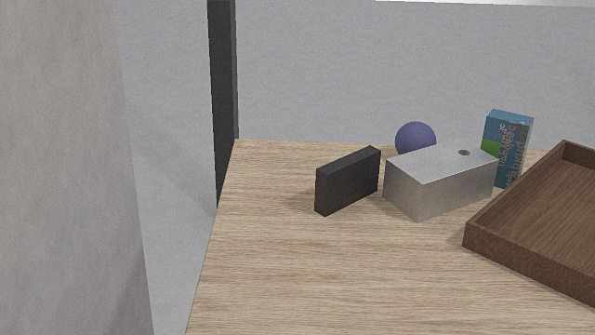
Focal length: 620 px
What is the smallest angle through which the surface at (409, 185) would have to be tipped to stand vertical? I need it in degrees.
0
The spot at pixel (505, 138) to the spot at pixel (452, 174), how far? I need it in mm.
120
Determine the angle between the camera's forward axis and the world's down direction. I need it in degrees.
60
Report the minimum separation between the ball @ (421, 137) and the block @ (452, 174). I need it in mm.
32
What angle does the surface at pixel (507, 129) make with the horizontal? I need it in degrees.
90
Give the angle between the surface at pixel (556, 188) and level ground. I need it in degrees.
0
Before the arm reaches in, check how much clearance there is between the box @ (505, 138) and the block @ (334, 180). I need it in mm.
159
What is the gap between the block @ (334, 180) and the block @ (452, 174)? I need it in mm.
15
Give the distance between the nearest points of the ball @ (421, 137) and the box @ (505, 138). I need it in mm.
73
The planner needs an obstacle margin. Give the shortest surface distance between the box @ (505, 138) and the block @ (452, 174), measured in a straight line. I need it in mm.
11
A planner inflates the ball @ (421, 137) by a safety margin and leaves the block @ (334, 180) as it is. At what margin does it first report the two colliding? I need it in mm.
86
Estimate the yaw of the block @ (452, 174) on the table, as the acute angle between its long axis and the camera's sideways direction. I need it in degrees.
31
